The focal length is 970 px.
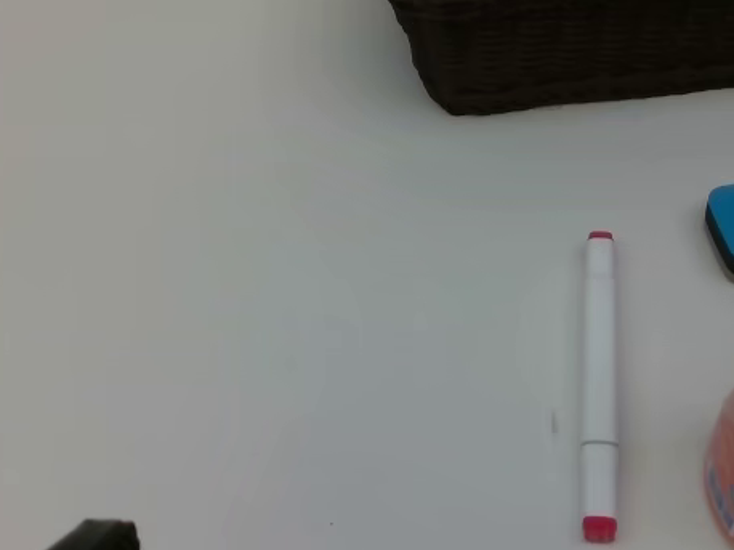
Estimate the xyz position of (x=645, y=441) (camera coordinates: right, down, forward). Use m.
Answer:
(0.115, 0.069, 0.394)

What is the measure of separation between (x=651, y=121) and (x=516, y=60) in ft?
0.282

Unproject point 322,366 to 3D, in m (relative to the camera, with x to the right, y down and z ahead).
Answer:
(-0.020, 0.041, 0.436)

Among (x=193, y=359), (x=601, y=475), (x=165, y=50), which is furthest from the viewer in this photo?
(x=165, y=50)

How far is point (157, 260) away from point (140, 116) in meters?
0.112

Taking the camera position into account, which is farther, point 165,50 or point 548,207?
point 165,50

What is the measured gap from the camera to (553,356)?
1.397ft

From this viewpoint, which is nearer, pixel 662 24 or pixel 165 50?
pixel 662 24

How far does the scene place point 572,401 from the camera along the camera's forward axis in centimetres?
41.0

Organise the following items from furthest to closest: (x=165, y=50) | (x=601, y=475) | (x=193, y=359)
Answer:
(x=165, y=50), (x=193, y=359), (x=601, y=475)

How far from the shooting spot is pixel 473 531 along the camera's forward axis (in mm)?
376

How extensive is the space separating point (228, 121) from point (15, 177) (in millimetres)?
116

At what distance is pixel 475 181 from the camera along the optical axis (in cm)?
50.1

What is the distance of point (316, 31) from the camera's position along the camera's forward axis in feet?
1.954

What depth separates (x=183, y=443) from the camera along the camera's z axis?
417 millimetres

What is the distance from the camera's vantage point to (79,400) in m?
0.438

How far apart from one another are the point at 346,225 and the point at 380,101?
0.094 metres

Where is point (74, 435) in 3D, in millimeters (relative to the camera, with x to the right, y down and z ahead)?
(-125, 69, 426)

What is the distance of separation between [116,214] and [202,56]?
0.425 feet

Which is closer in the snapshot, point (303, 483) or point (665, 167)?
point (303, 483)

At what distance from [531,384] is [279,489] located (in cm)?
11.6

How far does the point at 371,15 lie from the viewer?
601 millimetres

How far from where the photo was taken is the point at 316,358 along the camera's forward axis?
439 mm
